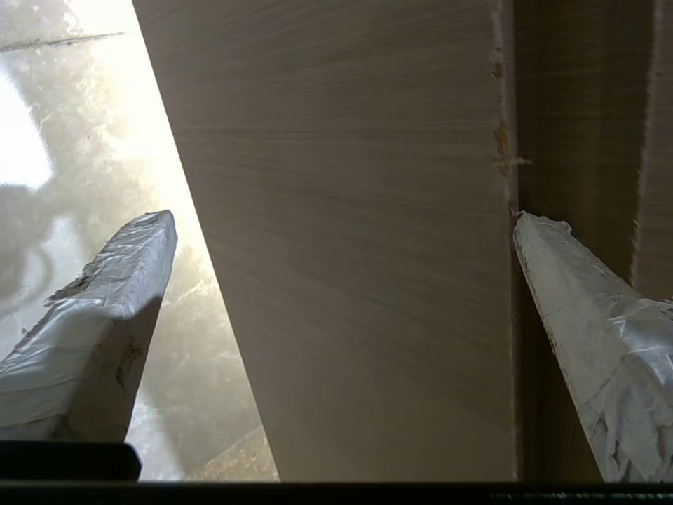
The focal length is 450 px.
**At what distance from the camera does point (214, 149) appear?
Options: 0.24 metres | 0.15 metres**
0.24 metres

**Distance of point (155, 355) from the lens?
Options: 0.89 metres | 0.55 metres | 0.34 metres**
0.55 metres

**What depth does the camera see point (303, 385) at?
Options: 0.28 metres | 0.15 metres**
0.28 metres

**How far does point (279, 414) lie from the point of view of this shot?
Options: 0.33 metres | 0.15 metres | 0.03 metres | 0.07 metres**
0.33 metres

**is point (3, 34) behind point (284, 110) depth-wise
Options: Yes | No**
Yes

